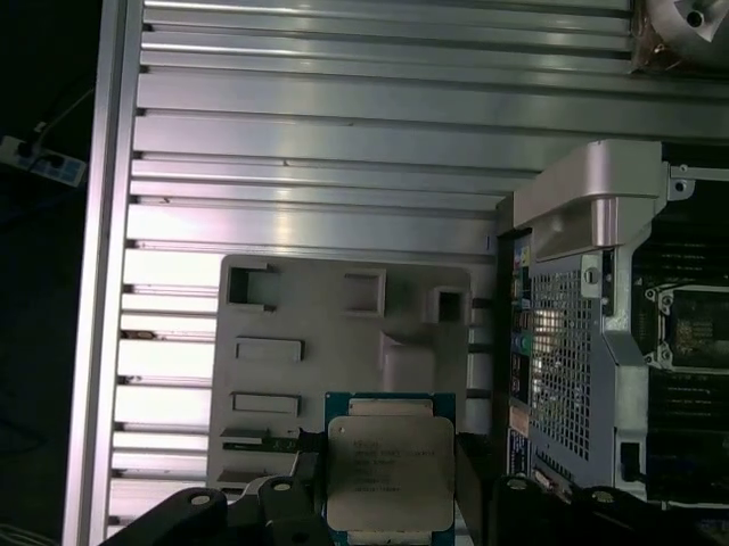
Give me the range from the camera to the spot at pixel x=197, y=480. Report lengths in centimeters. around 38.5 cm
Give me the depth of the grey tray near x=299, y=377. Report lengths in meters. around 0.383 m
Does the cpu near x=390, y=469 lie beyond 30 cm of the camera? nope
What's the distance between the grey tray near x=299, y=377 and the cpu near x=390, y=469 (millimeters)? around 242 mm
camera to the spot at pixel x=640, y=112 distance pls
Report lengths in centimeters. around 41.3 cm
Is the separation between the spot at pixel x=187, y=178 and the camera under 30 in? yep
